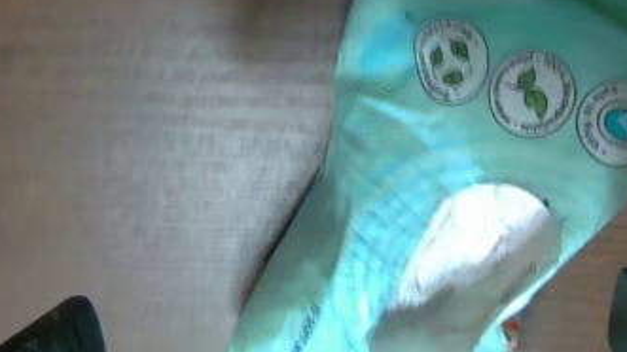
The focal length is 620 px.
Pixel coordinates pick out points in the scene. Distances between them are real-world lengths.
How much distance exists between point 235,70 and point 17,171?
6.2 cm

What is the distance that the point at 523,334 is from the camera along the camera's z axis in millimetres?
164

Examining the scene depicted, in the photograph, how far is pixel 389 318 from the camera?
0.390ft

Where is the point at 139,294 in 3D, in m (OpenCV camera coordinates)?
(-0.046, 0.031, 0.169)

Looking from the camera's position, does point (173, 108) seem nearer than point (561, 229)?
No

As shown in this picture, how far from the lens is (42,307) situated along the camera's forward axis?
0.17 metres

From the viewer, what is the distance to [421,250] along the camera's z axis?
11.2cm

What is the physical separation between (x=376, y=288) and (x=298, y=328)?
2.2 centimetres

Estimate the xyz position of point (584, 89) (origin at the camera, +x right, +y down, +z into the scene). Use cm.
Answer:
(4.4, -1.4, 9.8)

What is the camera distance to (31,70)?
0.14 m

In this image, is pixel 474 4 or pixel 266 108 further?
pixel 266 108

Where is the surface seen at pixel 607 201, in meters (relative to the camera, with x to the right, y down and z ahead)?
(0.049, 0.004, 0.101)

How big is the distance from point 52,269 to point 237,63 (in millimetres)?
79

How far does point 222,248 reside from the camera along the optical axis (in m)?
0.16

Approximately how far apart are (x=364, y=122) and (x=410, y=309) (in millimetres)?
36

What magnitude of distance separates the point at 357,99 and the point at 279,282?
0.158ft

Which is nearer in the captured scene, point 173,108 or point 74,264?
point 173,108

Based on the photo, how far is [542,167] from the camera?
100mm

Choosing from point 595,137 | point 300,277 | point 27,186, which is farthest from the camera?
point 27,186

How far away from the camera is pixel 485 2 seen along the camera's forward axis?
0.10 metres

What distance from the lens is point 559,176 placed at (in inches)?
3.94

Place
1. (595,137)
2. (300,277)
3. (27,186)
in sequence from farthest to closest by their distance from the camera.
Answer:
1. (27,186)
2. (300,277)
3. (595,137)
